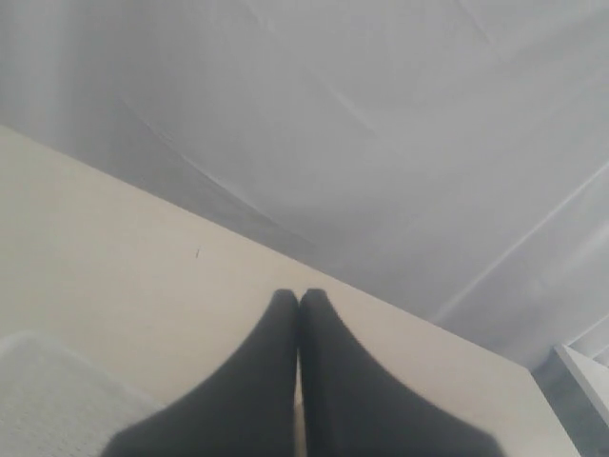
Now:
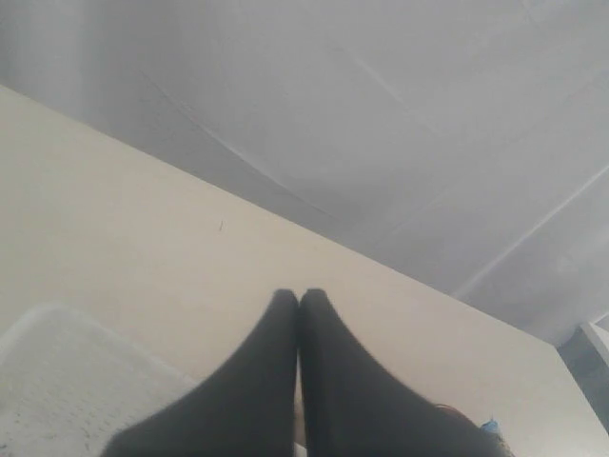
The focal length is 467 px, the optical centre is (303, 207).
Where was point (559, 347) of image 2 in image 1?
[533, 371]
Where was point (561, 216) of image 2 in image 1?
[531, 241]
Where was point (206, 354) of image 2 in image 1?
[181, 381]
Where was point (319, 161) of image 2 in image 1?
[296, 188]
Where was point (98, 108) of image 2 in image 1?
[77, 136]
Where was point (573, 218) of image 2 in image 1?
[542, 243]
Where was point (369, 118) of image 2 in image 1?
[345, 147]
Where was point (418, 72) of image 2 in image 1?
[390, 104]
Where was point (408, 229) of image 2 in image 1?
[384, 255]
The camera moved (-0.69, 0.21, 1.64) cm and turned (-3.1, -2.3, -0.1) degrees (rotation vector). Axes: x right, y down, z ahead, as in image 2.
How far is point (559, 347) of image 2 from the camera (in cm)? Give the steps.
Match in image 1: (533, 371)
Lens distortion: small
With the camera's turn undone = (533, 371) rotated by (3.1, 2.3, 0.1) degrees = (552, 347)
Disparity in x = 552 - 559 = -7 px, too small to triangulate
Depth ~ 141.4 cm
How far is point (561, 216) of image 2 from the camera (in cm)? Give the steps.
Match in image 1: (531, 241)
Lens distortion: small
With the camera's turn undone = (531, 241) rotated by (3.1, 2.3, 0.1) degrees = (554, 217)
Disparity in x = 554 - 561 = -7 px, too small to triangulate
Depth ~ 110.2 cm
